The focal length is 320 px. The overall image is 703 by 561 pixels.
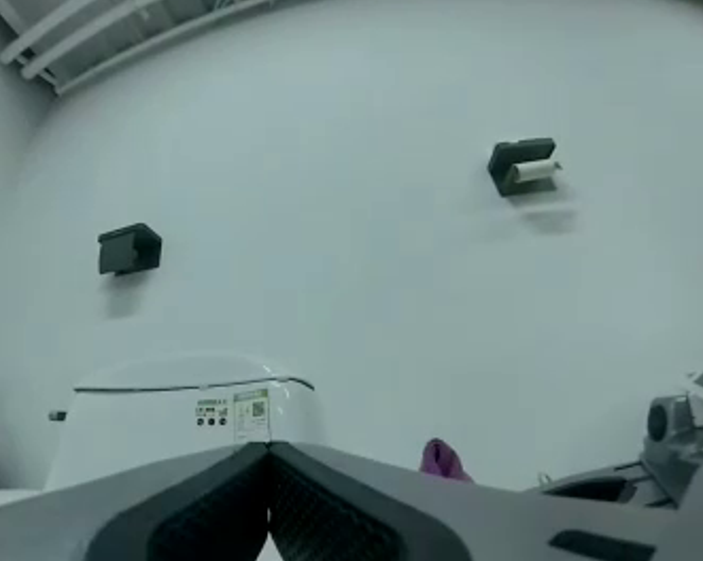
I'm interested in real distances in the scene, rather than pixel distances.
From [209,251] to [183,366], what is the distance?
1.639ft

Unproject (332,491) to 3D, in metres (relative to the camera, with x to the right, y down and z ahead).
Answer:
(-0.003, 0.055, 0.075)

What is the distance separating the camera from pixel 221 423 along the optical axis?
34.1 cm

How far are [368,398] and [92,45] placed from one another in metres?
2.659

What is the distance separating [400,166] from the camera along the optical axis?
0.888 m

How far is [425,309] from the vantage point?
0.722m

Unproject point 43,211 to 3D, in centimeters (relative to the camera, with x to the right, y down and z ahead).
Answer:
(-133.0, -32.7, 97.7)

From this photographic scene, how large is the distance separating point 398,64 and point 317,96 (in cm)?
33.9

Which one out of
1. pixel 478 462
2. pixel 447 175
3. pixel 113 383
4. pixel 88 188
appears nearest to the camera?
pixel 113 383

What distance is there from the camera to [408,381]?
661mm

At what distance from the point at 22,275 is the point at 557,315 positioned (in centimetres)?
176.8

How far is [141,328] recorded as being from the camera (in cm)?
73.6

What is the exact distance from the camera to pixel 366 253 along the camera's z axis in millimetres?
785

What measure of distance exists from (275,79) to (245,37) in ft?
1.724

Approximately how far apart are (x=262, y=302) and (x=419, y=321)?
0.365 metres

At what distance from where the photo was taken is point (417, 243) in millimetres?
789

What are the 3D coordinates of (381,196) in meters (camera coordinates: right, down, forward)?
(0.082, -0.221, 0.851)

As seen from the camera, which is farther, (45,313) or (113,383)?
(45,313)

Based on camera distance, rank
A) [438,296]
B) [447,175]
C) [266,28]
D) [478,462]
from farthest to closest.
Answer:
[266,28] > [447,175] > [438,296] > [478,462]

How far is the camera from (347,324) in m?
0.717

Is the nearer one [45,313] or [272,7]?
[45,313]

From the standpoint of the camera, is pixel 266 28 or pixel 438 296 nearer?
pixel 438 296

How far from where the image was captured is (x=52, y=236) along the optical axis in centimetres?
90.8
